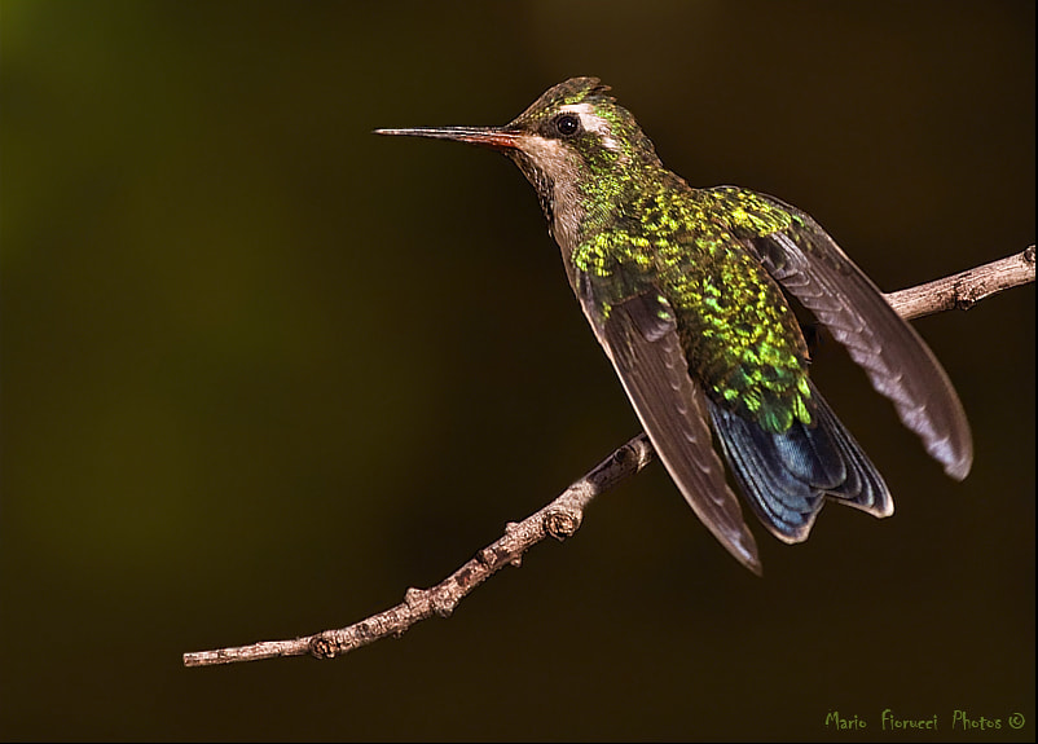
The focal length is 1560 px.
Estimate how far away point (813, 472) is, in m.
0.19
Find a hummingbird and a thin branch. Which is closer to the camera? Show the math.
Hummingbird: pixel (722, 321), depth ≈ 20.1 cm
Thin branch: pixel (579, 498), depth ≈ 17.6 cm
Compare the depths: 17.6 < 20.1
Answer: thin branch
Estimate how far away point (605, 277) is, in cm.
20.0
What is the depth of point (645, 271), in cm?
20.0
